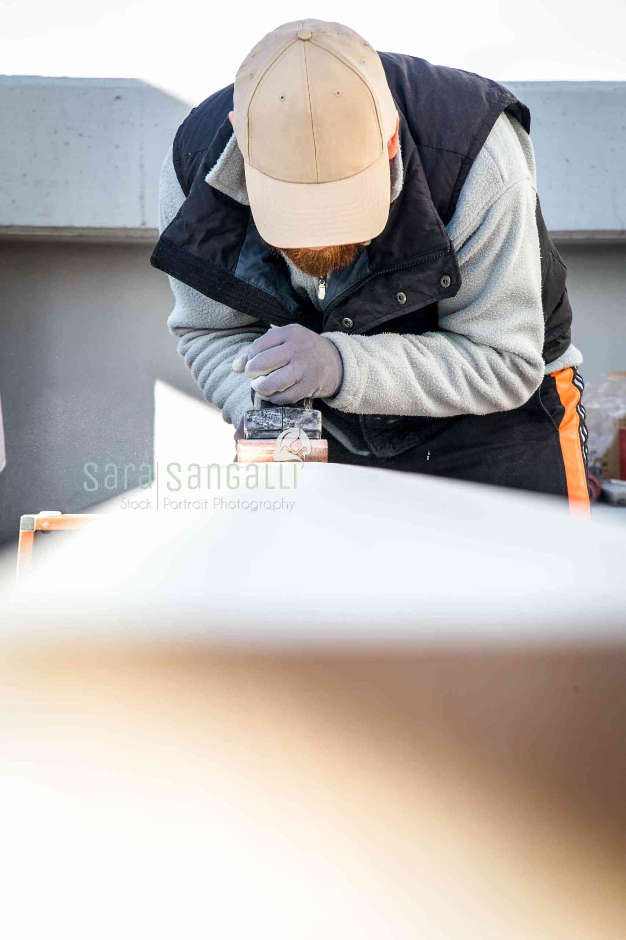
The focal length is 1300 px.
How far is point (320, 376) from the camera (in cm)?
159.2
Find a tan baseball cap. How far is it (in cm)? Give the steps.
Location: (314, 134)
Endpoints: (306, 20), (323, 245)
Size in the image = sqrt((323 - 306)**2 + (245 - 20)**2) = 226 px
Physical size ~ 26.7 cm
Depth = focal length * physical size / size in the image = 1300 * 26.7 / 226 = 153.6 cm
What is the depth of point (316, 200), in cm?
154.6
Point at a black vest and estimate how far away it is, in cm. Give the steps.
Location: (390, 256)
Endpoints: (150, 259), (537, 202)
Size in the image = sqrt((537 - 150)**2 + (259 - 202)**2) = 391 px
Physical size ~ 50.7 cm
Depth = focal length * physical size / size in the image = 1300 * 50.7 / 391 = 168.6 cm
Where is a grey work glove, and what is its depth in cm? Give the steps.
Location: (291, 365)
Endpoints: (233, 362), (342, 368)
Size in the image = sqrt((342 - 233)**2 + (368 - 362)**2) = 109 px
Physical size ~ 13.3 cm
Depth = focal length * physical size / size in the image = 1300 * 13.3 / 109 = 158.6 cm
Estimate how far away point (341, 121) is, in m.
1.510
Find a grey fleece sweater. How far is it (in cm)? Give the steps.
Location: (407, 362)
Endpoints: (178, 336), (539, 283)
Size in the image = sqrt((539 - 178)**2 + (336 - 283)**2) = 365 px
Physical size ~ 47.6 cm
Depth = focal length * physical size / size in the image = 1300 * 47.6 / 365 = 169.5 cm
